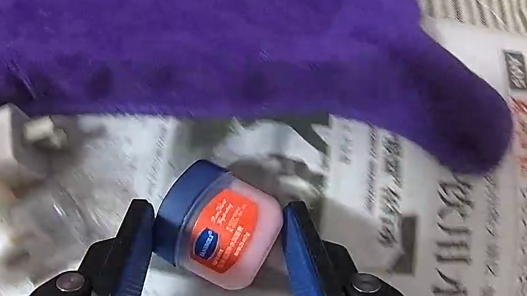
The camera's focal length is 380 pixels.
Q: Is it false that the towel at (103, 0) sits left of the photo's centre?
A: No.
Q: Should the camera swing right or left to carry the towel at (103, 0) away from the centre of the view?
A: Right.
